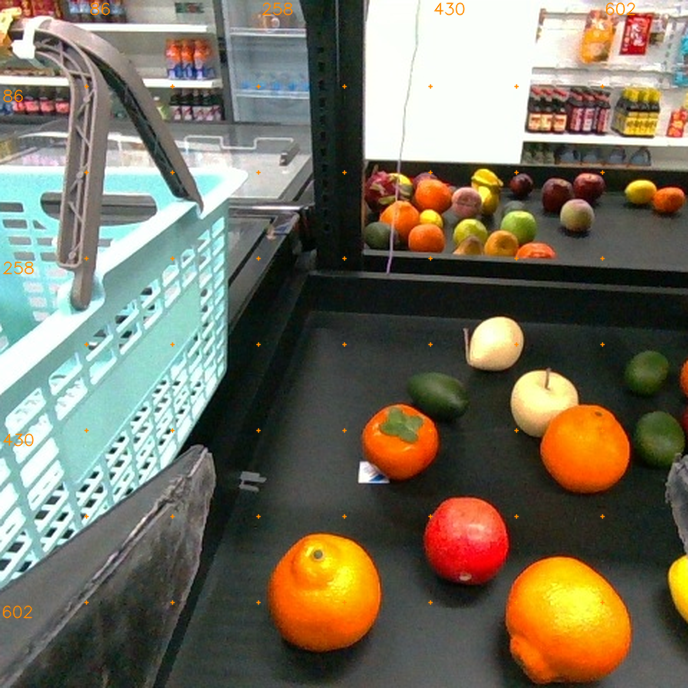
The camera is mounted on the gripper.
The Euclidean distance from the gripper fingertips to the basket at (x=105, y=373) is 29.7 cm.
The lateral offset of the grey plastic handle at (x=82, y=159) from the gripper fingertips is 15.9 cm to the left.
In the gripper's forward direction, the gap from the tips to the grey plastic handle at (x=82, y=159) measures 21.1 cm.
